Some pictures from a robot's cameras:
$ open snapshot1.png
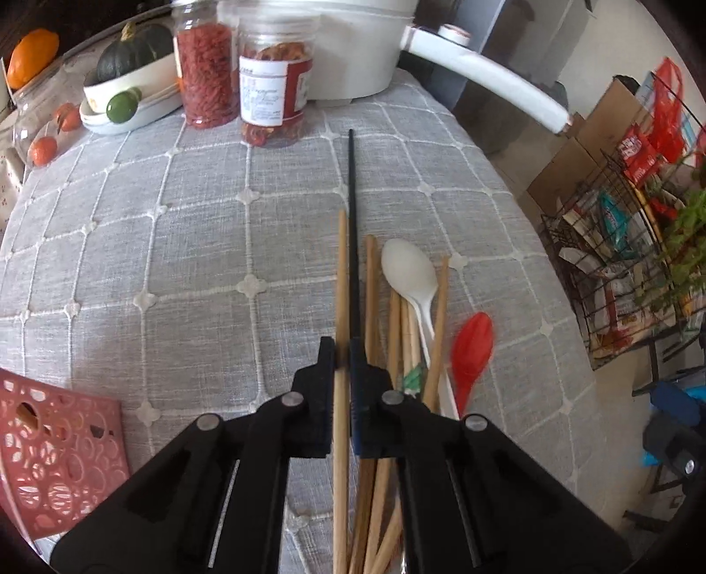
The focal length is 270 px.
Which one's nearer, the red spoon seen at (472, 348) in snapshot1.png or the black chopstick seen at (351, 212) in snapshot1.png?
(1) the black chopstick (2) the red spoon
2
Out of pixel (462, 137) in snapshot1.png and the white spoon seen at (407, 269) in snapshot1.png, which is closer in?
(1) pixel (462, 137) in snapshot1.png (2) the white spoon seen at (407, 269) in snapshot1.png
2
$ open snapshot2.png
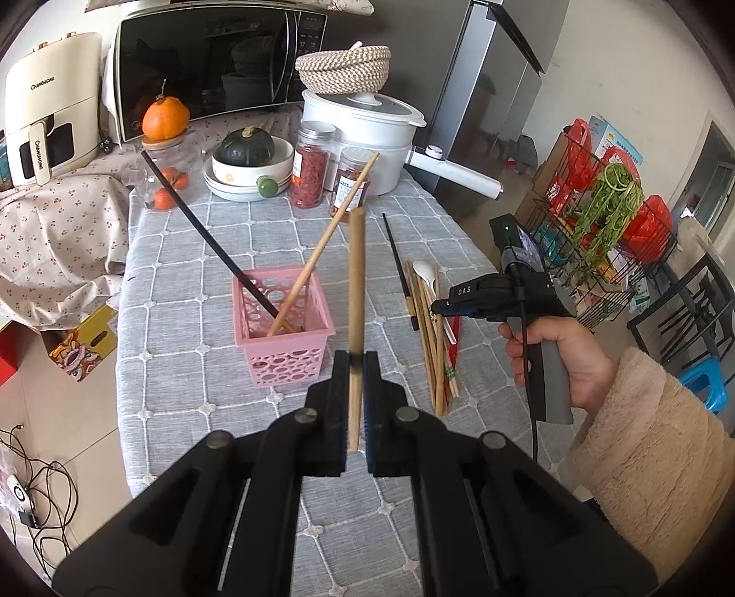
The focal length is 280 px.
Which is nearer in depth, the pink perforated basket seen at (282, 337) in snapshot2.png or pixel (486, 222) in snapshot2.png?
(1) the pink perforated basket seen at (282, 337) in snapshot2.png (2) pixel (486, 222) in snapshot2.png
1
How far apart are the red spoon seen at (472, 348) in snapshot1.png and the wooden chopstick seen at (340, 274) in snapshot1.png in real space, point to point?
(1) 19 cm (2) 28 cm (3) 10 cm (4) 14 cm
3
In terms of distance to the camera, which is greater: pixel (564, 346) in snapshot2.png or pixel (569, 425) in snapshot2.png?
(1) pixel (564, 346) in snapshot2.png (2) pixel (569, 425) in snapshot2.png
2
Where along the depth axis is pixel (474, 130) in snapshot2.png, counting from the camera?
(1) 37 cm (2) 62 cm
2
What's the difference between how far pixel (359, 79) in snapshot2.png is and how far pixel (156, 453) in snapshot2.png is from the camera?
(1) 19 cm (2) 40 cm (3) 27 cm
1
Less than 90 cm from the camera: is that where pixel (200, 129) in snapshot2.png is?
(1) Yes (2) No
1
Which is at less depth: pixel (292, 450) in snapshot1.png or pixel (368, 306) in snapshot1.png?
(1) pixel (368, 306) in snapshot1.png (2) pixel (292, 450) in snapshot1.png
2
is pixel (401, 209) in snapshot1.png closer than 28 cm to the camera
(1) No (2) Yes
2
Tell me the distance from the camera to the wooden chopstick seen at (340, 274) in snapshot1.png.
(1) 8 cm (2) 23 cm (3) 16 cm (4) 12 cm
3
